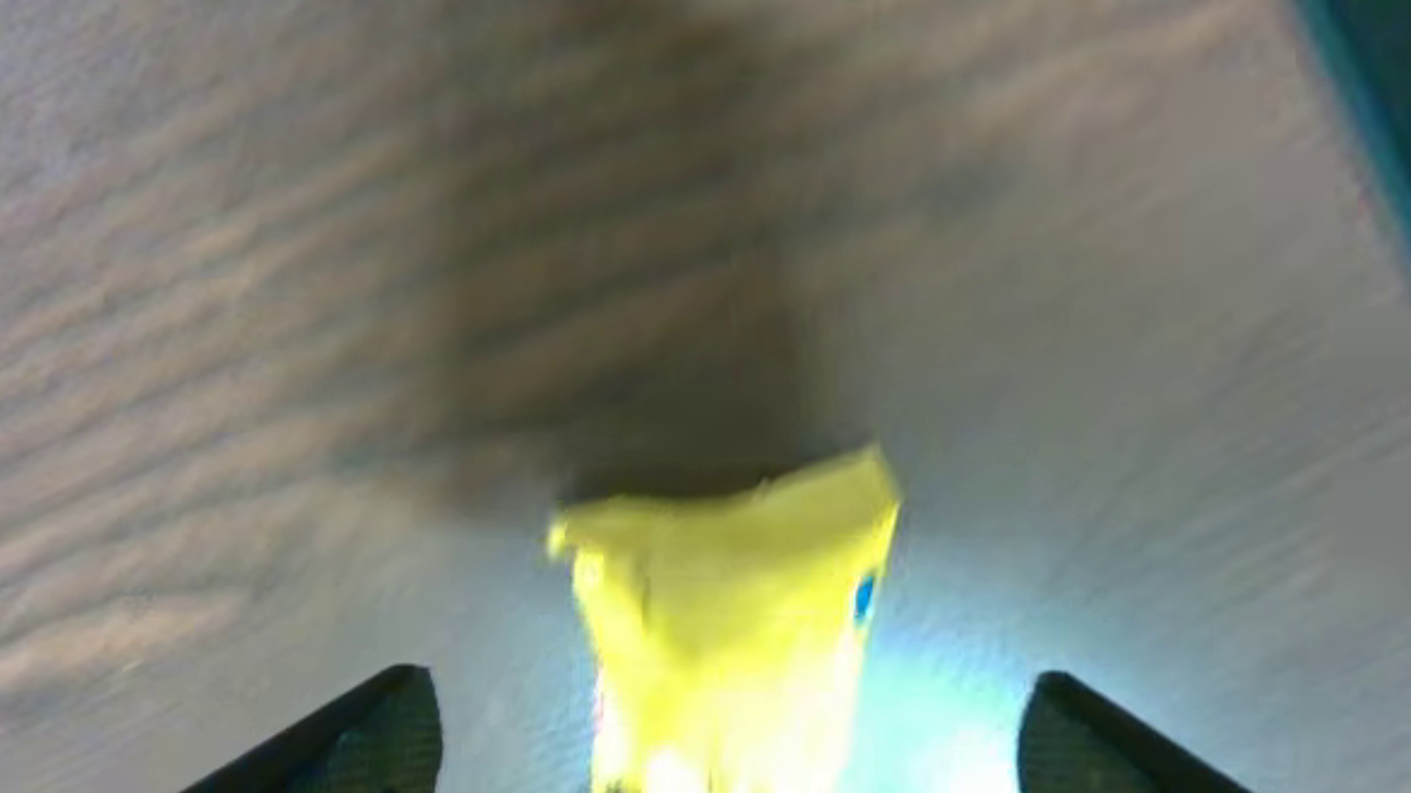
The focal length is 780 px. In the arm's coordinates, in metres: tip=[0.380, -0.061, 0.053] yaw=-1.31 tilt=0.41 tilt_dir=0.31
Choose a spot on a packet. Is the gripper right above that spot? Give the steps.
Packet: at (731, 611)
Where the gripper would land: (724, 618)
Offset right in the picture ≈ 0.001 m
Offset up in the picture ≈ 0.001 m
Picture right, in the arm's axes = (cos(yaw), sin(yaw)) = (cos(-1.31), sin(-1.31)) = (0.258, -0.966)
Picture up, in the arm's axes = (-sin(yaw), cos(yaw)) = (0.966, 0.258)
Move = offset right × picture right + offset up × picture up = 0.001 × (0.258, -0.966) + 0.001 × (0.966, 0.258) = (0.001, -0.001) m
Goal = tip + move = (0.380, -0.061) + (0.001, -0.001) = (0.381, -0.062) m
Distance to move = √(0.001² + (-0.001)²) = 0.001 m
Lined up (within 0.02 m)? 0.001 < 0.02, so yes
